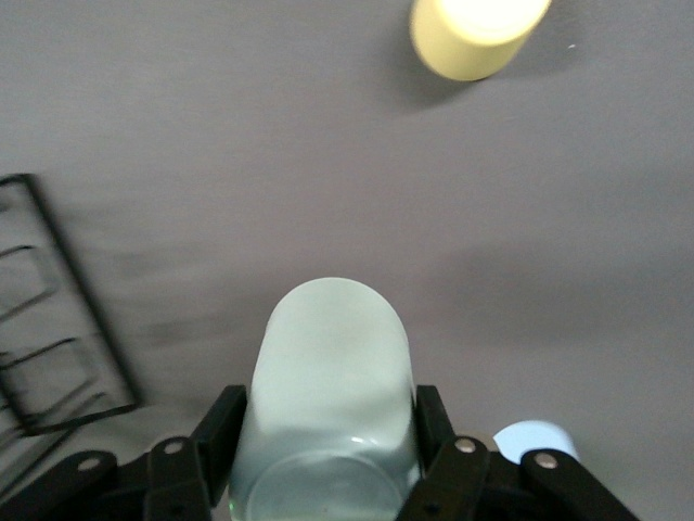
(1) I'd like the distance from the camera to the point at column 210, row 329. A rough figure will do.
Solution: 36 centimetres
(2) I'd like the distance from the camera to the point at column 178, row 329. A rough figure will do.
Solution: 37 centimetres
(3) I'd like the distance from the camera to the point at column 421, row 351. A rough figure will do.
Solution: 35 centimetres
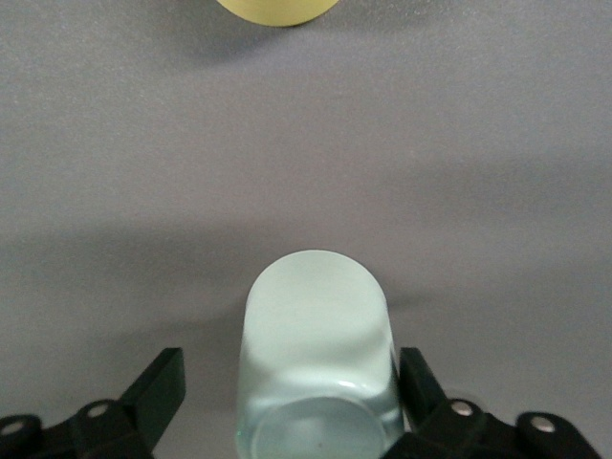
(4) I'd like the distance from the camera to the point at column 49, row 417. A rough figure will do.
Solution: 21 centimetres
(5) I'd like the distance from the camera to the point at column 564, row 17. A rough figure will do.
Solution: 16 centimetres
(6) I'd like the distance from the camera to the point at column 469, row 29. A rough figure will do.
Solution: 16 centimetres
